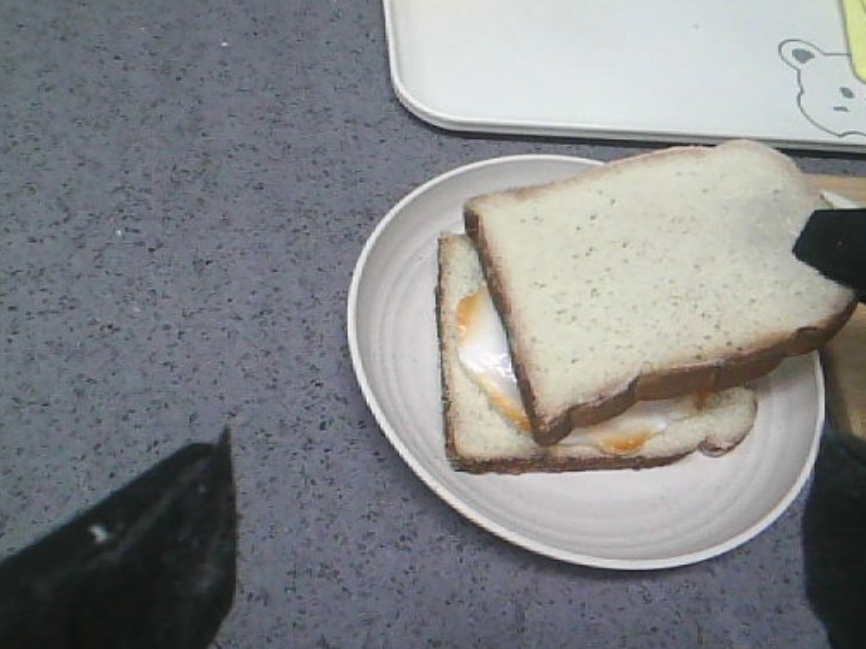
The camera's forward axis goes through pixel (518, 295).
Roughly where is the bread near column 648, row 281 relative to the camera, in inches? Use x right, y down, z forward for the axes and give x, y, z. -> (2.0, -0.2, 12.8)
